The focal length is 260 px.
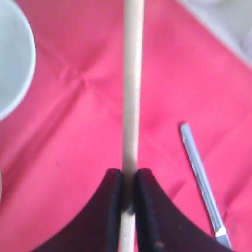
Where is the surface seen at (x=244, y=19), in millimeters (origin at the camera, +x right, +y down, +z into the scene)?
(136, -123, 294)

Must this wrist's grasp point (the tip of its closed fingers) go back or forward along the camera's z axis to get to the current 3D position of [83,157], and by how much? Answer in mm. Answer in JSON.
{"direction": "forward", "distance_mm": 159}

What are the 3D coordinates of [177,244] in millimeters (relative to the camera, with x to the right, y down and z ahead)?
(12, 29, 64)

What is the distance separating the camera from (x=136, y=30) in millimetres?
86

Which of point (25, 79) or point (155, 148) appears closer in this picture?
point (25, 79)

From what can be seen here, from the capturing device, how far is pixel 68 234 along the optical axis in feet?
0.227

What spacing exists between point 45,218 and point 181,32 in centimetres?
24.8

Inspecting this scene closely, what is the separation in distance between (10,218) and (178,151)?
7.44 inches

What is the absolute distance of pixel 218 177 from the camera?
0.279 metres

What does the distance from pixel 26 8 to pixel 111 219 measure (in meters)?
0.284

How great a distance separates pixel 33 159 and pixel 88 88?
96 mm

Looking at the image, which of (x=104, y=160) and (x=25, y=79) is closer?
(x=25, y=79)

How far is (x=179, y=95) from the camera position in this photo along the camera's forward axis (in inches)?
11.22

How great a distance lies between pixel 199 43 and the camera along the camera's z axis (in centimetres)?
28.7

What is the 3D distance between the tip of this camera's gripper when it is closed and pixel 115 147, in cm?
16.0

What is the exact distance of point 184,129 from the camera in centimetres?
28.1

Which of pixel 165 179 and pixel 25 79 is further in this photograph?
pixel 165 179

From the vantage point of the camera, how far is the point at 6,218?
0.900 ft

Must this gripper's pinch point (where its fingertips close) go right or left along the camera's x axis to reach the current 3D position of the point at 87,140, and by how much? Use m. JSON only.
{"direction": "left", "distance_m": 0.043}

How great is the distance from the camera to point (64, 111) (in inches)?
11.16

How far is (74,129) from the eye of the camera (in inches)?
11.11

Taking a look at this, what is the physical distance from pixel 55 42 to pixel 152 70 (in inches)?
4.43

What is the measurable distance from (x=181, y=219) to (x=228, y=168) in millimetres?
223

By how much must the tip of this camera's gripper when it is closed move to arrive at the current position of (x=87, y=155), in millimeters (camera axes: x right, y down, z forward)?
(-44, 3, 159)

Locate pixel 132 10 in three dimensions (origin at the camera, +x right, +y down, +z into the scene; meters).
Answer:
(0.002, -0.038, 0.084)
